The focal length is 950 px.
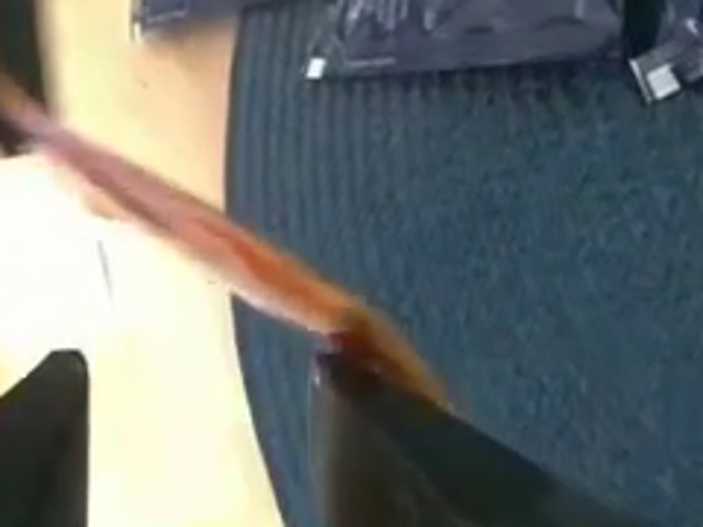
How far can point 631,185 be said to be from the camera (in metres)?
0.184

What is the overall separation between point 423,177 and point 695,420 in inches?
2.82

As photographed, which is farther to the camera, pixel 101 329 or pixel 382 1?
pixel 101 329

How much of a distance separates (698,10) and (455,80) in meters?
0.049

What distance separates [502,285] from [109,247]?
12.4cm

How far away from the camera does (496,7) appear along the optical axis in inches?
7.91

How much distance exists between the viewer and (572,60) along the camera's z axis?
0.637 ft

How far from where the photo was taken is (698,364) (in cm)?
17.1

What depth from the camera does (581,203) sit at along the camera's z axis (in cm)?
18.8

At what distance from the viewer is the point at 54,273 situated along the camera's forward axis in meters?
0.285

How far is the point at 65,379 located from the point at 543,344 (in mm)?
114

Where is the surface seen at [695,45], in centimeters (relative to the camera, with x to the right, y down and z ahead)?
(5.7, -3.7, 18.0)

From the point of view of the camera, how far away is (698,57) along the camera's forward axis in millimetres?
179

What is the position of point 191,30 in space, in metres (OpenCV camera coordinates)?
(-0.045, -0.066, 0.266)

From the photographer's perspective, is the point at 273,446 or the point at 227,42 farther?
the point at 227,42

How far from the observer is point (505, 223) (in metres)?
0.197

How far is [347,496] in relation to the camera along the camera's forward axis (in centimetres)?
9.6

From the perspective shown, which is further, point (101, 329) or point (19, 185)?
point (19, 185)

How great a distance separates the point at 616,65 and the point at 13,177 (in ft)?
0.662

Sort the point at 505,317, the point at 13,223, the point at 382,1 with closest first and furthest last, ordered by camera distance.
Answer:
the point at 505,317 < the point at 382,1 < the point at 13,223

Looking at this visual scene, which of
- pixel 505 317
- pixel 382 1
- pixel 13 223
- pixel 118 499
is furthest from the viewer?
pixel 13 223

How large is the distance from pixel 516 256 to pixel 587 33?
43 millimetres

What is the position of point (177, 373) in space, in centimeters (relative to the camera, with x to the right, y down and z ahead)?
(-4.5, 2.9, 24.5)
